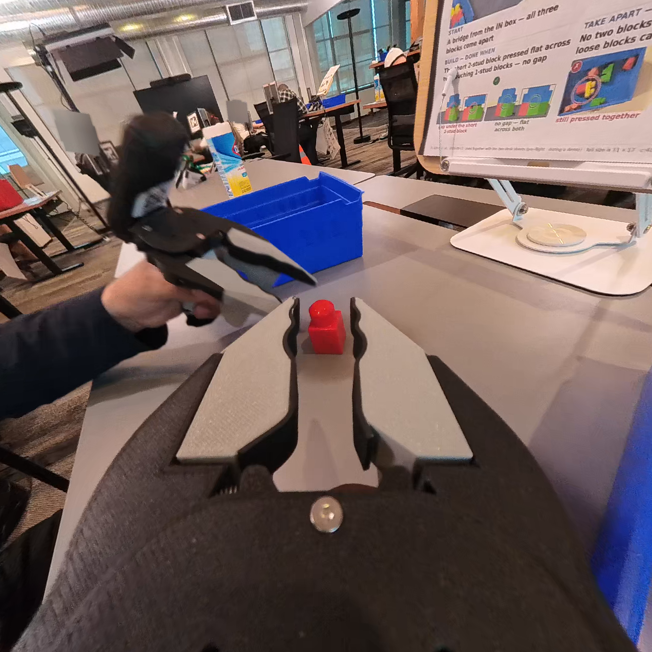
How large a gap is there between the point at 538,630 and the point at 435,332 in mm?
277

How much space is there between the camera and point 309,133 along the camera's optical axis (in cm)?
407.7

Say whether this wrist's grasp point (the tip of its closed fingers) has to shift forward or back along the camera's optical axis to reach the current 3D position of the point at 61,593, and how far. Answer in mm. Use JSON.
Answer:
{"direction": "back", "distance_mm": 109}

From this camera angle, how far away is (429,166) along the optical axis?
1.217 feet

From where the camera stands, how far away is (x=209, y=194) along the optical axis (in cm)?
116.8

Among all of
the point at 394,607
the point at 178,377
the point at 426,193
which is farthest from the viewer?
the point at 426,193

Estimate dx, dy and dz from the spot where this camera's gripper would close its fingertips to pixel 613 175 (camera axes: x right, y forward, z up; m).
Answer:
(0.229, 0.064, 0.105)

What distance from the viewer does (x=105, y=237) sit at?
4179 mm

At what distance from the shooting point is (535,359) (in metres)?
0.25

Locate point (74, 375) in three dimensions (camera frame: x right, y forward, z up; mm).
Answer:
(-287, 312, -57)

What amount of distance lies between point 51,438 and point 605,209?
2107 millimetres

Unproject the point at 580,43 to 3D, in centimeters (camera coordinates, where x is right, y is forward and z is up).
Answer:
(20.4, 21.9, 22.6)

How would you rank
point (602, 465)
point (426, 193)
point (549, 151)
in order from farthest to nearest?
point (426, 193) > point (549, 151) > point (602, 465)

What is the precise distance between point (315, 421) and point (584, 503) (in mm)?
187

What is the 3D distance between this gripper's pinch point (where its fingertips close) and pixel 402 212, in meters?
0.51

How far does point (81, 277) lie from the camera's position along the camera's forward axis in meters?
3.03

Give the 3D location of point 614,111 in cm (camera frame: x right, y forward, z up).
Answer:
(22.7, 21.6, 16.9)

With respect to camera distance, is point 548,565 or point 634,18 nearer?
point 548,565

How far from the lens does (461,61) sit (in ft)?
0.97

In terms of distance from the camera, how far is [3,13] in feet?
11.88

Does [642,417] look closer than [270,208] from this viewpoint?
Yes

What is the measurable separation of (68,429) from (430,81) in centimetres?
190.1

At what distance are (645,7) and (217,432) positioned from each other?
0.37 metres

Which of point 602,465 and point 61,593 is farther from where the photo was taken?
point 602,465

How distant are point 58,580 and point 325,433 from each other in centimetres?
20.3

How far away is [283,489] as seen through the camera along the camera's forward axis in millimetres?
209

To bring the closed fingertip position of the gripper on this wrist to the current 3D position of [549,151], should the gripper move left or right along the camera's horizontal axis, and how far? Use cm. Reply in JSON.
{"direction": "right", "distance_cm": 20.8}
